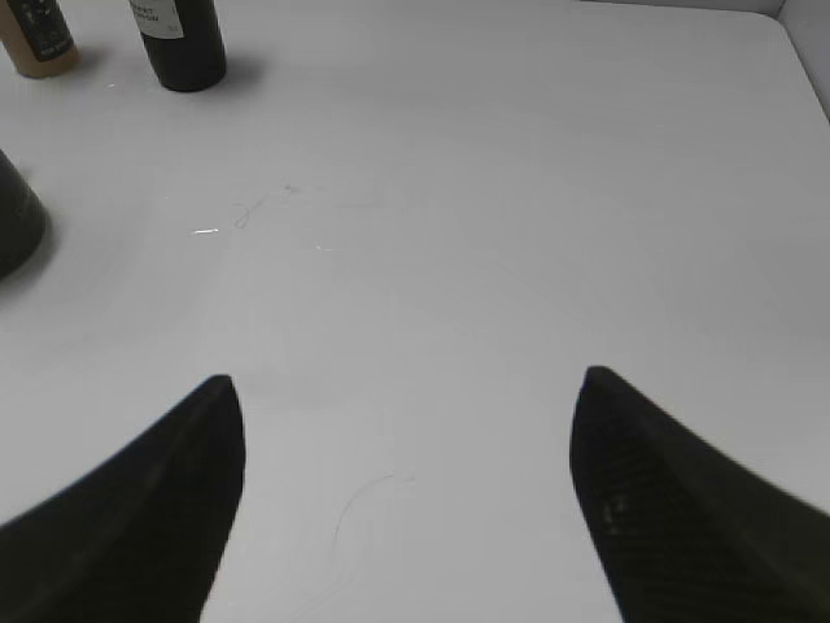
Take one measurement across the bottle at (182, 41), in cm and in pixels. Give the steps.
Physical size ~ 5.6 cm
Edge pixels: (147, 49), (219, 33)
Size in the image = sqrt((219 - 147)**2 + (49 - 33)**2) = 74 px
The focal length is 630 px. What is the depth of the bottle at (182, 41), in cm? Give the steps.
Depth = focal length * physical size / size in the image = 630 * 5.6 / 74 = 47.7 cm
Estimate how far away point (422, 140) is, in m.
0.487
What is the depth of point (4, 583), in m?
0.062
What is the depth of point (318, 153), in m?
0.476
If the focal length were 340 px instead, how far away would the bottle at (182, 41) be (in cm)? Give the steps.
Depth = focal length * physical size / size in the image = 340 * 5.6 / 74 = 25.7 cm
